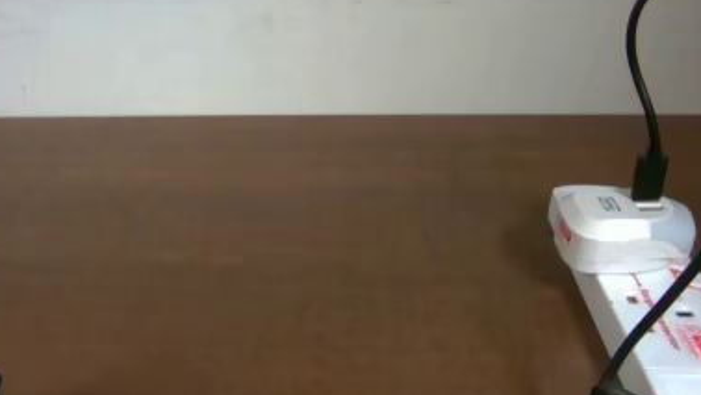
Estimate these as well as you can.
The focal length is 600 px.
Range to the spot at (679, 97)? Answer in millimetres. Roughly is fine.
Roughly 616 mm from the viewpoint.
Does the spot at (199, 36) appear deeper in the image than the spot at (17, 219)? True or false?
true
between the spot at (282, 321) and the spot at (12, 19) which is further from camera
My answer is the spot at (12, 19).
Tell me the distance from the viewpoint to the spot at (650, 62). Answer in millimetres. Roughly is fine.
Looks like 599 mm.
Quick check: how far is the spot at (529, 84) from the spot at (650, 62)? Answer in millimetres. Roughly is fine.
112 mm
